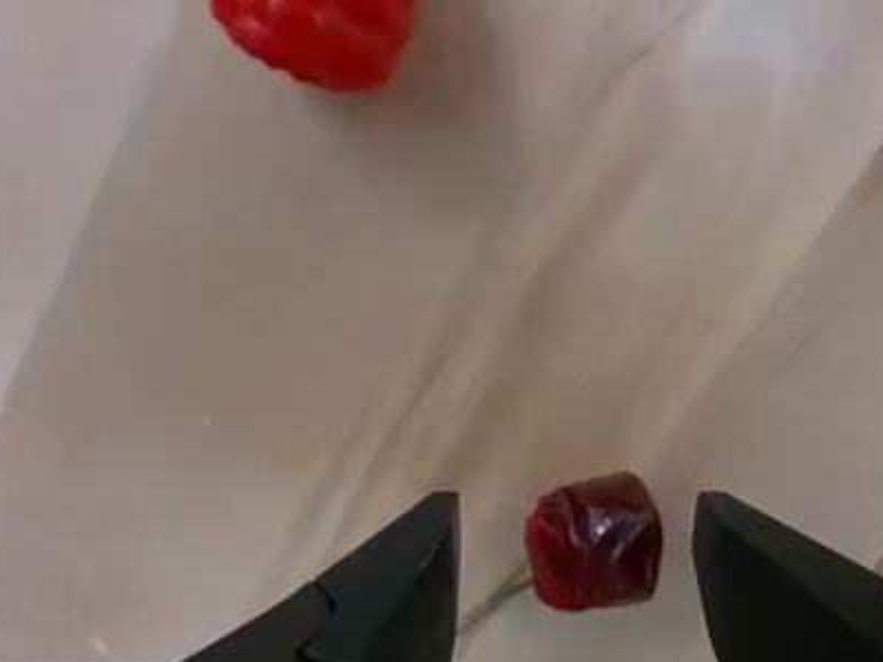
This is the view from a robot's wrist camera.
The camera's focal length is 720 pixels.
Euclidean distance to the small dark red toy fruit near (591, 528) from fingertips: 0.4 centimetres
